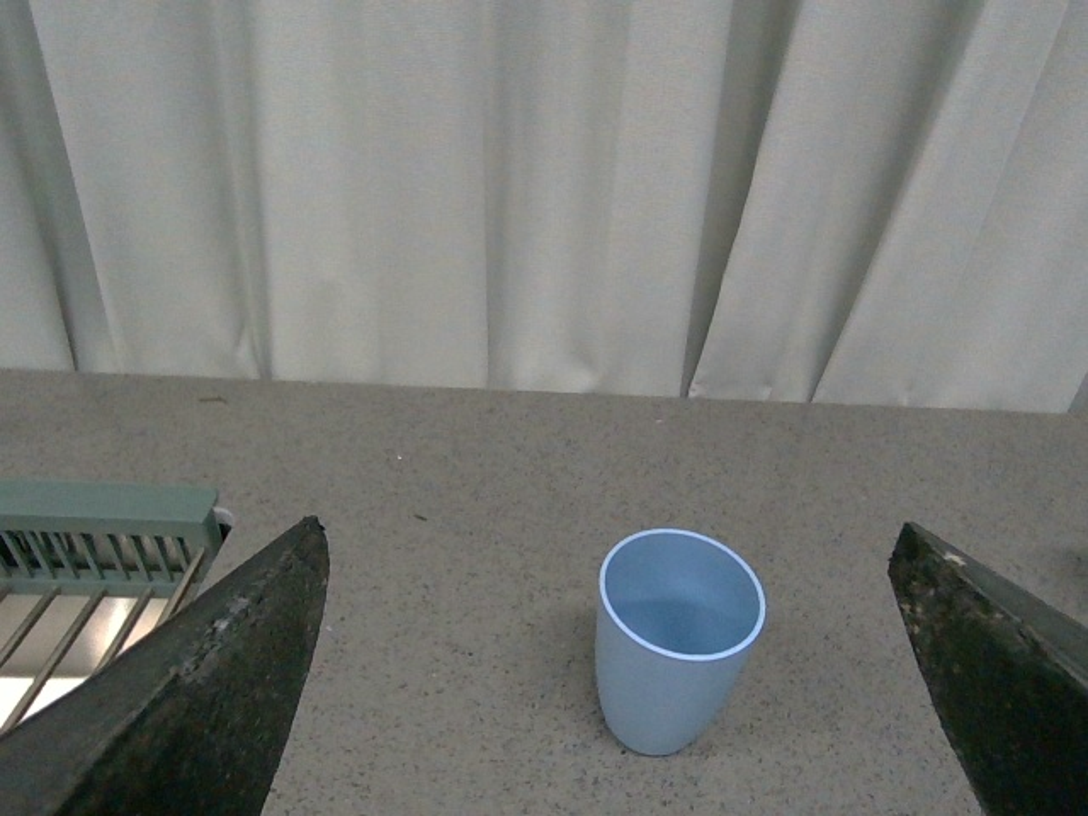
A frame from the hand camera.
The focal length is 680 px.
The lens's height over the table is 35 centimetres.
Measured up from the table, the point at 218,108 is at 24 centimetres.
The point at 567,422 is 0 centimetres above the table.
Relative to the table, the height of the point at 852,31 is 32 centimetres.
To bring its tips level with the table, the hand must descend 27 centimetres.
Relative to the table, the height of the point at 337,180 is 19 centimetres.
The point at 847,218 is 18 centimetres above the table.
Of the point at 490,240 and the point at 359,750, the point at 490,240 is higher.
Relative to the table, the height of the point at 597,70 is 29 centimetres.
